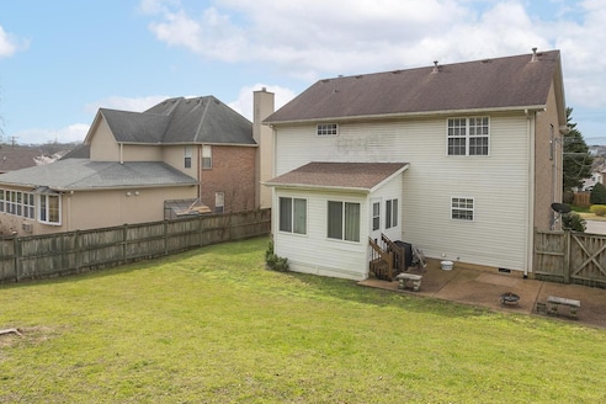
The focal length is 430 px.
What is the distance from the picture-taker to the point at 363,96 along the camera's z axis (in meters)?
20.2

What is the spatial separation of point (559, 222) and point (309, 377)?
62.6 ft

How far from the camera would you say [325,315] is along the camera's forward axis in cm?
1087

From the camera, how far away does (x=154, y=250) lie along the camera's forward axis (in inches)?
758

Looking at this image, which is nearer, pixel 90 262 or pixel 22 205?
pixel 90 262

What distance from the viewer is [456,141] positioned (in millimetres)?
16380

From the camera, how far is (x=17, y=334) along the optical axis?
8.21 m

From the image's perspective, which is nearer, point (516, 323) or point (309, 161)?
point (516, 323)

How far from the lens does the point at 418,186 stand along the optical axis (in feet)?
56.7

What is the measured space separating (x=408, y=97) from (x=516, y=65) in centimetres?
451

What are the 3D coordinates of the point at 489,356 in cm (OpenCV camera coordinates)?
(343, 282, 794)

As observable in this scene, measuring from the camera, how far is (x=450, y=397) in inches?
232

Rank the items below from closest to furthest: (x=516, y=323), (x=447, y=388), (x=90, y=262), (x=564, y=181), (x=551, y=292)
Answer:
(x=447, y=388), (x=516, y=323), (x=551, y=292), (x=90, y=262), (x=564, y=181)

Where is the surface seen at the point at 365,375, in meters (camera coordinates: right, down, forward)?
(0.95, 2.63, 6.66)

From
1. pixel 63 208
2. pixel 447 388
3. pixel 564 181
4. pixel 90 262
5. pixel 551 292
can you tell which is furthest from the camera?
pixel 564 181

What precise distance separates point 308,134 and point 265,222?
6450 millimetres

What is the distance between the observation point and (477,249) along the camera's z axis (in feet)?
53.0

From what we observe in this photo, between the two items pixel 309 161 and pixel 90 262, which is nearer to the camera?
pixel 90 262

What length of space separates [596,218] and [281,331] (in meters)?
35.1

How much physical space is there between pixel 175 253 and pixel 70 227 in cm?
523

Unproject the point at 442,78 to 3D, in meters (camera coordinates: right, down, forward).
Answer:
(6.27, -5.56, 18.71)

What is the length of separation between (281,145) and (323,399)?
17.2 meters

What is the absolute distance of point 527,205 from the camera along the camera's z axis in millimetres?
14876
